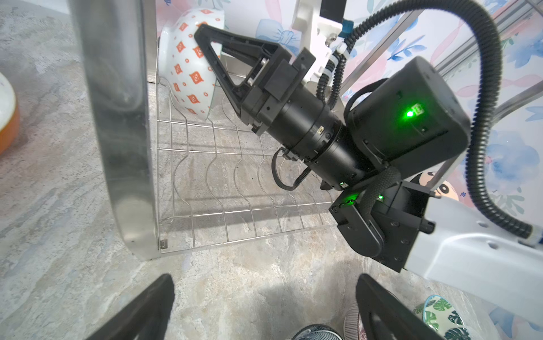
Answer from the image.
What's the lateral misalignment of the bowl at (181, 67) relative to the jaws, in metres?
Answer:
Maybe 0.082 metres to the left.
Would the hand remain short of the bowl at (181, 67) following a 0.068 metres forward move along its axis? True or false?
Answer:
True.
